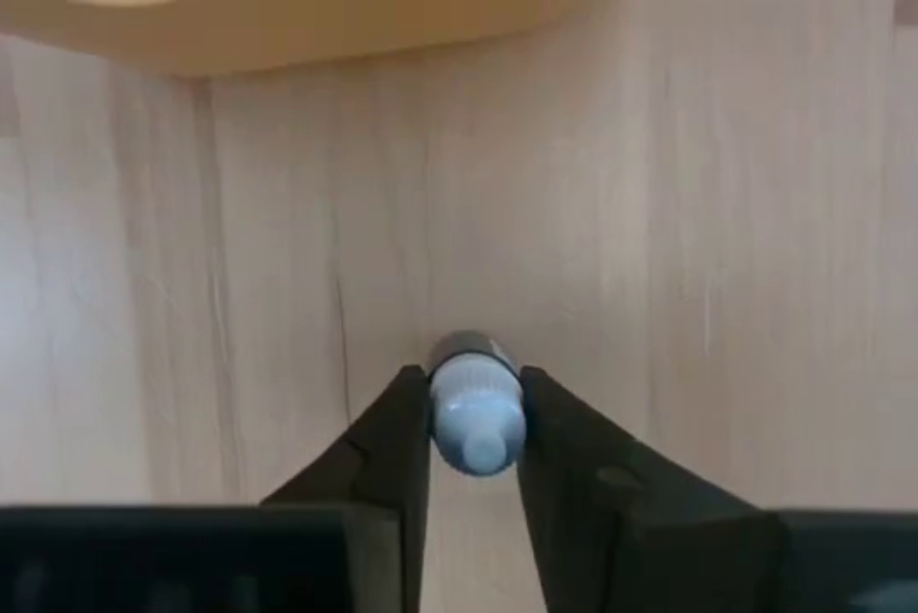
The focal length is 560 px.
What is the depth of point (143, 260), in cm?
12.7
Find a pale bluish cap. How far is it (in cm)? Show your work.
Location: (476, 412)
Edge pixels: (434, 417), (524, 413)
Size in the image = √((524 − 434)² + (417 − 413)²) = 90 px
Physical size ≈ 1.4 cm
Depth = focal length × physical size / size in the image = 560 × 1.4 / 90 = 8.7 cm
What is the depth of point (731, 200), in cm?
11.4
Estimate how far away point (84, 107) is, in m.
0.125
